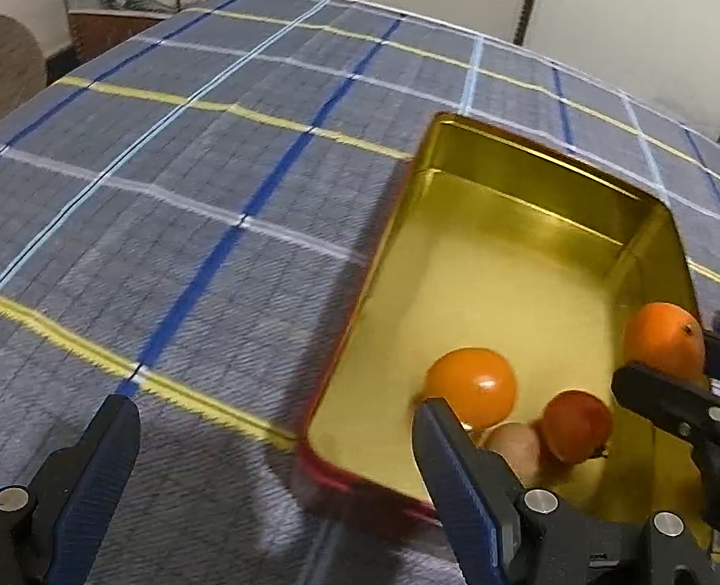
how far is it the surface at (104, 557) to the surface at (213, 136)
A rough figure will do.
approximately 274 mm

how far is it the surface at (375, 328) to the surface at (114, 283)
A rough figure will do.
approximately 134 mm

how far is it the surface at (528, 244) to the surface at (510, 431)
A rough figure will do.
approximately 145 mm

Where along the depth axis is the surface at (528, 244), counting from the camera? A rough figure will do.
approximately 294 mm

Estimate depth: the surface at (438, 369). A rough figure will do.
approximately 196 mm

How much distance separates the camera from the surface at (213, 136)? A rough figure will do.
approximately 314 mm

